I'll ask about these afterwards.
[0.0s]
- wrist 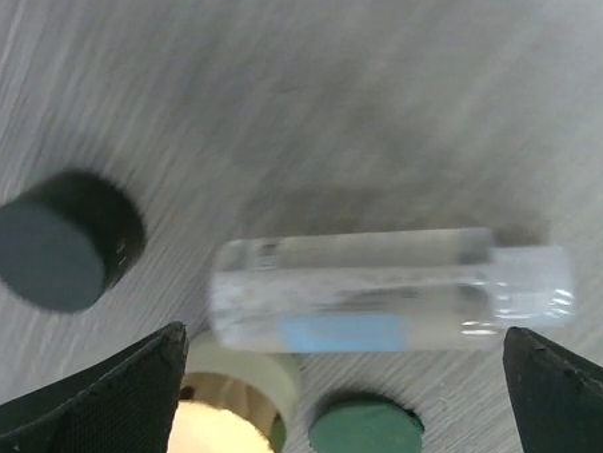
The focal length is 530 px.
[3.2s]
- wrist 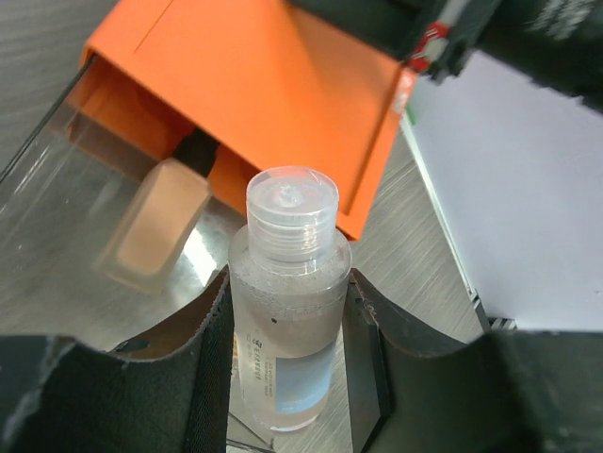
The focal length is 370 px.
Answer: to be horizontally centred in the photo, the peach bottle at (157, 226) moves right.
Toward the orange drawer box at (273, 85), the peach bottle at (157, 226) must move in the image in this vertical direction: up.
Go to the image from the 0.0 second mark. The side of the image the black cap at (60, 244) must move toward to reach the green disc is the right.
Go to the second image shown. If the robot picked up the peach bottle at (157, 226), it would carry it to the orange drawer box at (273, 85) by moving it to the right in the frame.
